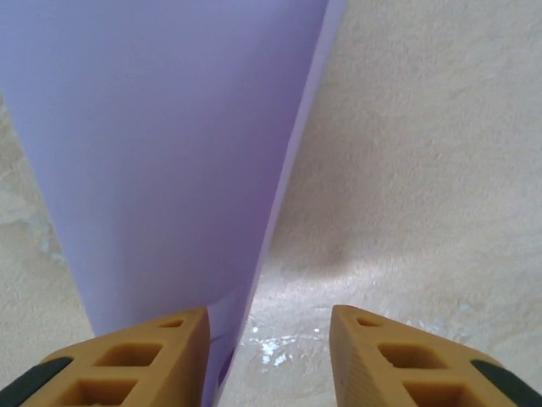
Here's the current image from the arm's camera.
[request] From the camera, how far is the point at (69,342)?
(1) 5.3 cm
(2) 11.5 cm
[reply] 2
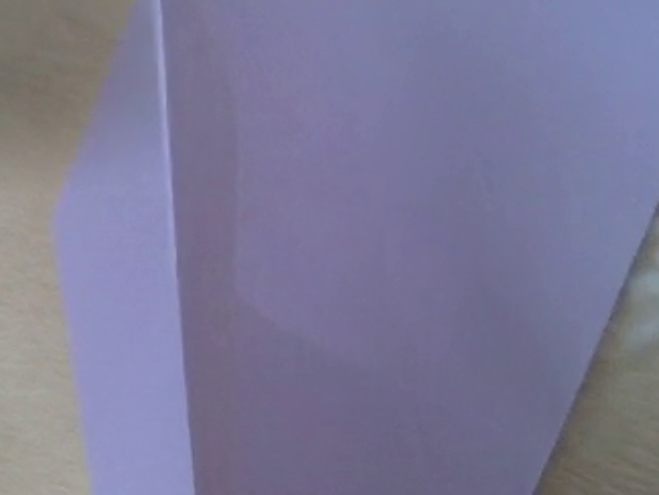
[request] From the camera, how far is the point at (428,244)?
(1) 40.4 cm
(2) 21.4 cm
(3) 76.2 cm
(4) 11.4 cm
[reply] 4
